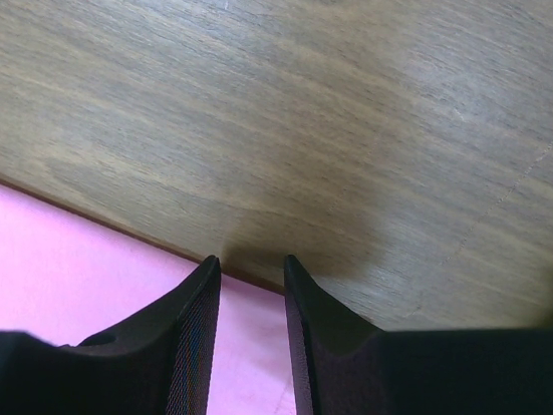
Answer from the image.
Which is more close to camera, the point at (173, 20) or the point at (9, 102)?
Answer:
point at (173, 20)
I want to know how far the point at (483, 178) is from the camera. I need it in cm.
Answer:
12.9
Find the distance between the point at (66, 41) and the point at (483, 178). I need it in cm.
Answer:
14.7
From where this photo was taken, how far away is the point at (200, 268), in cm?
Answer:
13.1
How far away does the point at (66, 41) sit from the point where this was shot, in cm?
Answer:
13.4
dist the point at (9, 102) to the point at (63, 26), in cm?
Answer:
3.9
Along the viewing direction, how far away is the point at (541, 228), in cm?
Answer:
13.2
How far away does the point at (63, 26) sit from the point where this was shot, in cm?
Answer:
13.3
